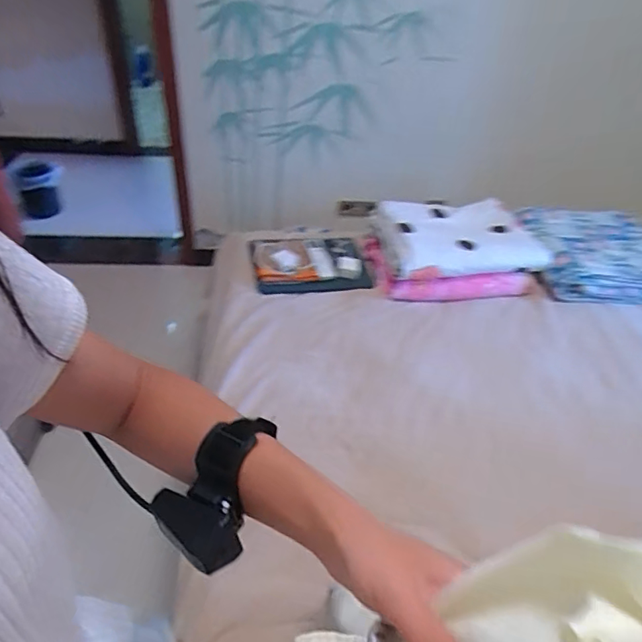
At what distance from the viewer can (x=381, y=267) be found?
57.71 inches

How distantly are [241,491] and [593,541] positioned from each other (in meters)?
0.211

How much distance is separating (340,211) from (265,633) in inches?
72.04

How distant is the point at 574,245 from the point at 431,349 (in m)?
0.619

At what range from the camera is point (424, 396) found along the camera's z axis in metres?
1.164

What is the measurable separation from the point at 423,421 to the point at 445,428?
5.0cm

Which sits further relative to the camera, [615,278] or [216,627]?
[615,278]

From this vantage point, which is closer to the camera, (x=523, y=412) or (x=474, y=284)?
(x=523, y=412)

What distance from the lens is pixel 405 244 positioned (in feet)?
4.456

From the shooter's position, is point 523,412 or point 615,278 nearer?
point 523,412

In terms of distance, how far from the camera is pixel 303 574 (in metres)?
0.828

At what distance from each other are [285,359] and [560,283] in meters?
0.816

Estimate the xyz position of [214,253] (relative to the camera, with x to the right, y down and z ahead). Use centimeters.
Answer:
(-48.3, -30.4, 229.5)

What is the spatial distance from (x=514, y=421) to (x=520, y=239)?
602 millimetres

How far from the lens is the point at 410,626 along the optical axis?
0.240m

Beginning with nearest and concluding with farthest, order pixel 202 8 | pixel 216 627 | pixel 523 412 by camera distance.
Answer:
pixel 216 627 < pixel 523 412 < pixel 202 8

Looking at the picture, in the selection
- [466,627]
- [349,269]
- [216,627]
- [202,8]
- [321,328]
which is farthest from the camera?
[202,8]

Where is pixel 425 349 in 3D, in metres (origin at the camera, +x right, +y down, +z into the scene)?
(0.262, 0.072, 1.276)

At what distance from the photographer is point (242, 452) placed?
1.117ft

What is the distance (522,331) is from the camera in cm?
128.0

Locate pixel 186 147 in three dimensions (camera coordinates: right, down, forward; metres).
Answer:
(-0.583, -0.753, 2.209)

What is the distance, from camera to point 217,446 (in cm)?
34.7

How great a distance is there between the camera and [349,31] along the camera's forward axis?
6.027ft
